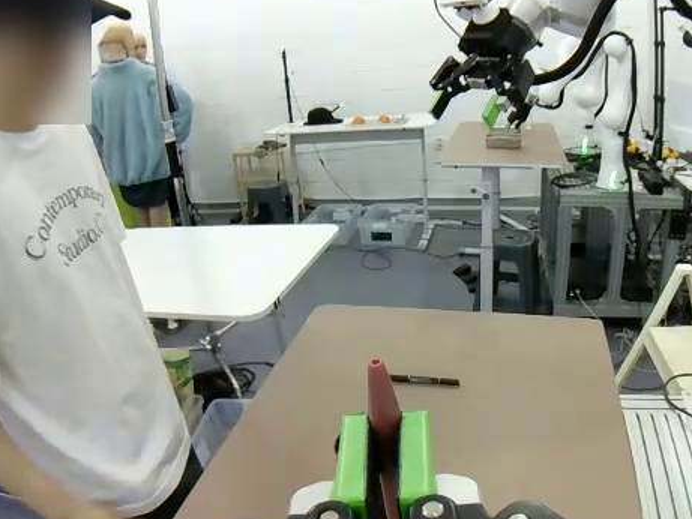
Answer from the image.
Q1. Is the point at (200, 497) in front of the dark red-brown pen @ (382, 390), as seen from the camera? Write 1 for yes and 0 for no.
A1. 0

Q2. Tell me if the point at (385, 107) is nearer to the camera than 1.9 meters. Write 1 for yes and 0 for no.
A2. 0

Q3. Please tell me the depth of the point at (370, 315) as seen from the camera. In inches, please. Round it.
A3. 44 inches

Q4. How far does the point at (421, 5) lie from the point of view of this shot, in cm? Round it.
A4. 390 centimeters

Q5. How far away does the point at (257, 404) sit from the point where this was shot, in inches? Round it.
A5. 34 inches

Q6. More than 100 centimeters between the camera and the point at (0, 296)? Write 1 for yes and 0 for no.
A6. 0

